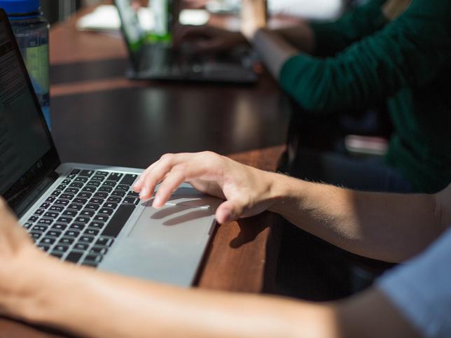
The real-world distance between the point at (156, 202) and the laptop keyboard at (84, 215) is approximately ten centimetres.
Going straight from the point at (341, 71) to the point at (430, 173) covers twenty-seven centimetres.
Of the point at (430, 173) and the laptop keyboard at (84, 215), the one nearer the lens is the laptop keyboard at (84, 215).
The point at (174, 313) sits ninety-six centimetres from the camera.
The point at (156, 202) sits one hundred twenty-one centimetres from the camera.
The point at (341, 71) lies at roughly one hundred seventy-four centimetres from the camera.
